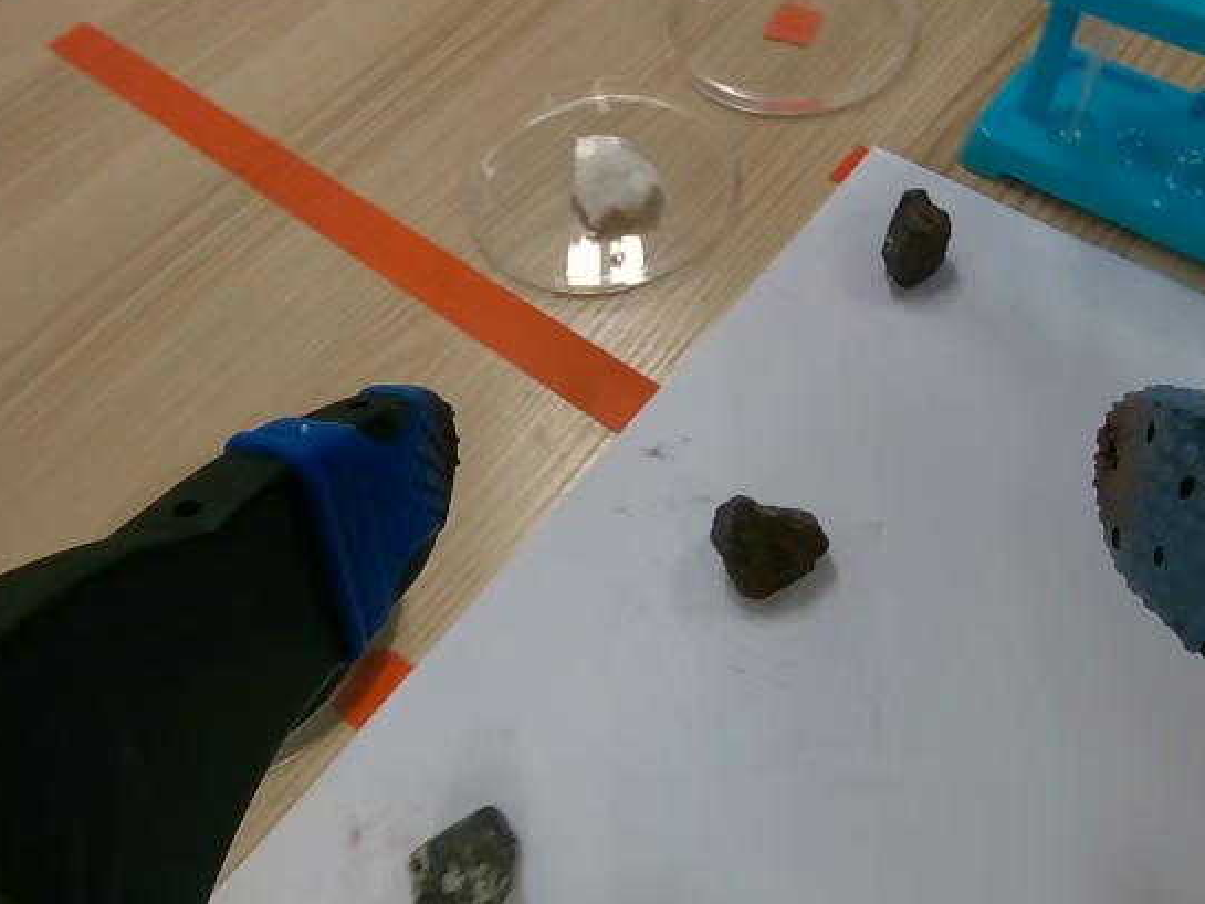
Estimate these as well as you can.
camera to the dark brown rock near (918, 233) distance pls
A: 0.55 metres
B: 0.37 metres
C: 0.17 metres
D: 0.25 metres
D

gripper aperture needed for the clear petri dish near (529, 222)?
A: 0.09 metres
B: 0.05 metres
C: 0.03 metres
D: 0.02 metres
A

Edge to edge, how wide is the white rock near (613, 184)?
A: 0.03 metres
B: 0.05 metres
A

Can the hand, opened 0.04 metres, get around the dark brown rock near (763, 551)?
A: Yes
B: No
A

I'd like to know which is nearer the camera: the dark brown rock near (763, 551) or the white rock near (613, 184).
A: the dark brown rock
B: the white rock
A

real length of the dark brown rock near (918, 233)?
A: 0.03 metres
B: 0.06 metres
A

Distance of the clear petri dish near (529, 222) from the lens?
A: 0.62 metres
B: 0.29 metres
B

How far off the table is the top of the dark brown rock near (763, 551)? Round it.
0.02 metres

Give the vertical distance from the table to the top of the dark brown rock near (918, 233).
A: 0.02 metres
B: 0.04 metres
A

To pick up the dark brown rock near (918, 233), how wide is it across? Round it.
0.02 metres

